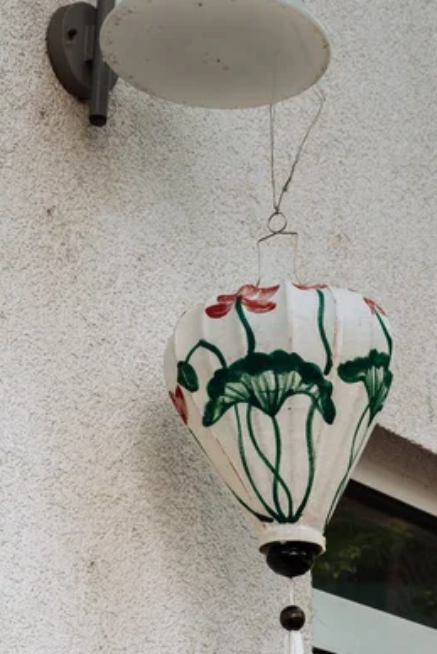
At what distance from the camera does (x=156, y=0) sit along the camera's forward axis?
9.42 feet

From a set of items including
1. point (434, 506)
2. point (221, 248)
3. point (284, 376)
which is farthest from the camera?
point (434, 506)

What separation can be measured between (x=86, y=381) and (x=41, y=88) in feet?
1.77

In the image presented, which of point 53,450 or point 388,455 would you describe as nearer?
point 53,450

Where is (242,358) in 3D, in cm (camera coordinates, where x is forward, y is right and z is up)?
(293, 4, -5)

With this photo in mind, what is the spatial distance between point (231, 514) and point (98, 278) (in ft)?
1.76

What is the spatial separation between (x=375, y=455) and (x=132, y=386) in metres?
1.04

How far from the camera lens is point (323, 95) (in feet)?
13.0

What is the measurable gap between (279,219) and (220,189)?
7.8 inches

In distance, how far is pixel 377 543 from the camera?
414 cm

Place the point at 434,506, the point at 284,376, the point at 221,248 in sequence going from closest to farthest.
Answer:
the point at 284,376, the point at 221,248, the point at 434,506

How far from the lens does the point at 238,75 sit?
3.12 m

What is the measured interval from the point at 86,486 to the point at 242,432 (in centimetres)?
29

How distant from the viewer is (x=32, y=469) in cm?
291

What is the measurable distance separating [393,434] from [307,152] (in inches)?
25.9

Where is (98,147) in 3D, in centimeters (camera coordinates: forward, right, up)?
(324, -22, 33)

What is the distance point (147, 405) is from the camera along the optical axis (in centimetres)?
318

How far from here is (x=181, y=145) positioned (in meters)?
3.48

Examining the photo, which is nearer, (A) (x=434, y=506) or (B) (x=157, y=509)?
(B) (x=157, y=509)

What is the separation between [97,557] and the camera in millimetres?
2983

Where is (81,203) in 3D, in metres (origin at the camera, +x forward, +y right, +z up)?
(3.17, -0.25, 0.23)

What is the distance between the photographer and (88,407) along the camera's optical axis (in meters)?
3.06

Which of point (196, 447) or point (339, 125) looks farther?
point (339, 125)
